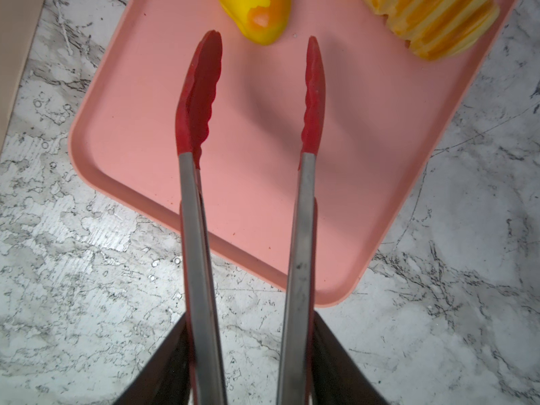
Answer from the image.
Compute the depth of the spot at (x=55, y=265) in camera coordinates. (in cm) Round it. Write numbers in words. -> eighteen centimetres
Is the spot at (x=422, y=390) less than 60 centimetres out from the lens? Return a boolean. -> true
Looking at this photo, what's the depth of the spot at (x=271, y=365)? (in cm) Round it. Write numbers in words. -> twenty-three centimetres
what is distance of the spot at (x=435, y=103) to the camera
(in cm) Round it. Write numbers in words. -> twenty-two centimetres
What's the 3D distance the spot at (x=179, y=22) to the spot at (x=422, y=390)? (in cm) Round it. Write numbers in words. -> forty-one centimetres
distance camera the spot at (x=377, y=33)
(in cm) Round it. Write numbers in words. -> twenty centimetres
Next, the distance between the spot at (x=271, y=365) and the spot at (x=435, y=103). (in cm) Round it. Write numbers in words. -> twenty-eight centimetres
